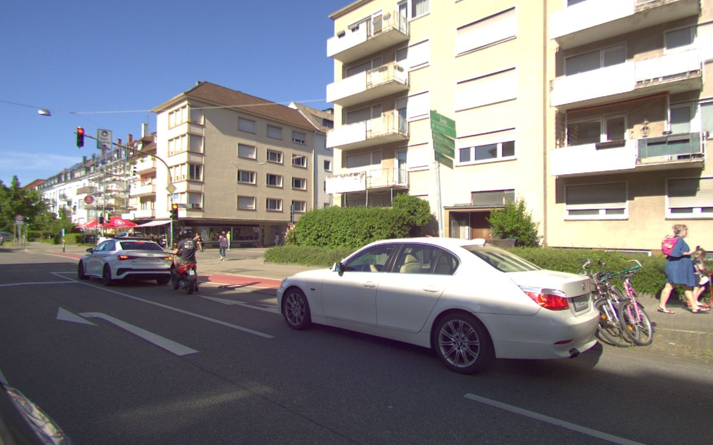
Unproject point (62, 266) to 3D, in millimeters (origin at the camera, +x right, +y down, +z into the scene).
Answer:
(-13361, 1947, 17986)

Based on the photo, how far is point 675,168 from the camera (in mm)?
14720

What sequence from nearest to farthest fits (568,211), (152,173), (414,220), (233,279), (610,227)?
(233,279)
(610,227)
(568,211)
(414,220)
(152,173)

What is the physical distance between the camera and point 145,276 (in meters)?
11.6

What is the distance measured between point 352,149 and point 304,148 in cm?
2580

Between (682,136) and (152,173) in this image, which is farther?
(152,173)

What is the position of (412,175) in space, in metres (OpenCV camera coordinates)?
(3.09, -2.51, 21.90)

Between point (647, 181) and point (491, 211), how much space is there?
6076 millimetres

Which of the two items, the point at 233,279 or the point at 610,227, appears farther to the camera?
the point at 610,227

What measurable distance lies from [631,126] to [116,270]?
1885 cm

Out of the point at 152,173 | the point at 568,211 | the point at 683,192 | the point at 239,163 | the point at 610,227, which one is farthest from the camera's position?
the point at 152,173

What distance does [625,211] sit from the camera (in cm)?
1581

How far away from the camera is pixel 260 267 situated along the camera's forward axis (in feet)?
56.4

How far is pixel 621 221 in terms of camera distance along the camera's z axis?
15824 millimetres

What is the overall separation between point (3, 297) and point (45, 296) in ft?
3.14

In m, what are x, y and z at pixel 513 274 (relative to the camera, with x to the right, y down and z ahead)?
(1.60, 0.52, 4.04)

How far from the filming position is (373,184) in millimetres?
21814

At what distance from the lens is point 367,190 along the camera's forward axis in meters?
22.4

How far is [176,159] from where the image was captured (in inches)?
1561

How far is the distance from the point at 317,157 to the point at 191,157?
1691 cm

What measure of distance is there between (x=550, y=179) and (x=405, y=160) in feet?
26.0

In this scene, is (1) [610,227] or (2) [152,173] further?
(2) [152,173]

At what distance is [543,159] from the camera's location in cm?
1737
